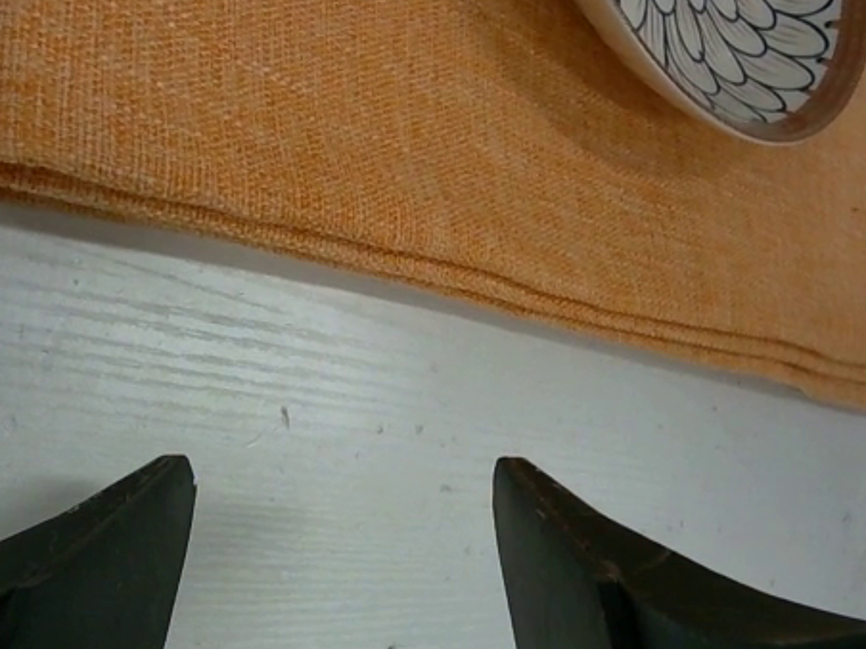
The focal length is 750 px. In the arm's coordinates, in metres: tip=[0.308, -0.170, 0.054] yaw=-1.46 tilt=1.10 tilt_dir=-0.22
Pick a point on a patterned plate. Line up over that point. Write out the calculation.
Patterned plate: pixel (742, 18)
Where the gripper would land: (254, 474)
Offset right in the image ≈ 0.198 m
Offset up in the image ≈ 0.182 m
Image right, in the arm's axes = (cos(yaw), sin(yaw)) = (cos(-1.46), sin(-1.46)) = (0.111, -0.994)
Image up, in the arm's axes = (-sin(yaw), cos(yaw)) = (0.994, 0.111)
Move = offset right × image right + offset up × image up = 0.198 × (0.111, -0.994) + 0.182 × (0.994, 0.111) = (0.203, -0.177) m
Target = tip + move = (0.308, -0.170) + (0.203, -0.177) = (0.511, -0.347) m
Length of the move = √(0.203² + (-0.177)²) = 0.269 m
Lined up before moving (within 0.02 m)? 0.269 ≥ 0.02, so no
